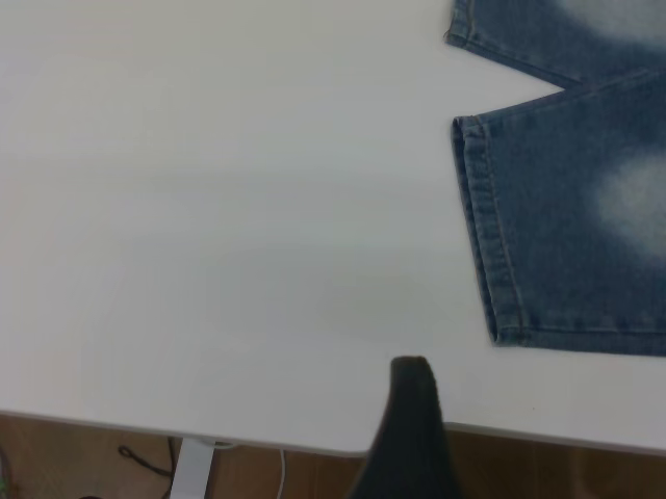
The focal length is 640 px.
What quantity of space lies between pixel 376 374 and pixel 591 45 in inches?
12.73

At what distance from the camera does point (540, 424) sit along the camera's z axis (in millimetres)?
373

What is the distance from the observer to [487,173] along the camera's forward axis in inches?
18.02

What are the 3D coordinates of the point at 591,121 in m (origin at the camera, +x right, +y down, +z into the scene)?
(0.187, -0.101, 0.479)

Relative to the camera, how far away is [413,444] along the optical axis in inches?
3.69

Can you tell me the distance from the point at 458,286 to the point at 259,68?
0.798 ft

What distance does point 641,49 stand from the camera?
50.6 cm

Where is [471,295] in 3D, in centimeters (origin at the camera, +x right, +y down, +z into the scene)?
(8.5, 2.5, 41.4)

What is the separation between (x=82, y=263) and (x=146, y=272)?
1.72 inches

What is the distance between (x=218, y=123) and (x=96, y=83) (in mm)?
107

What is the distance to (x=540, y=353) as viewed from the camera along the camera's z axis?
0.394 m

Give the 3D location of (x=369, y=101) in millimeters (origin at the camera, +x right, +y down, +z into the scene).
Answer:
(23, -121, 494)

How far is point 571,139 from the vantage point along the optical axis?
472 mm

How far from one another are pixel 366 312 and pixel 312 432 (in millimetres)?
83

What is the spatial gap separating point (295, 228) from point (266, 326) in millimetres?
76

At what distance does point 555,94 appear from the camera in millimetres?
491

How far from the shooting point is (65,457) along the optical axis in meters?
1.113

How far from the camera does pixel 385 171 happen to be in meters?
0.463
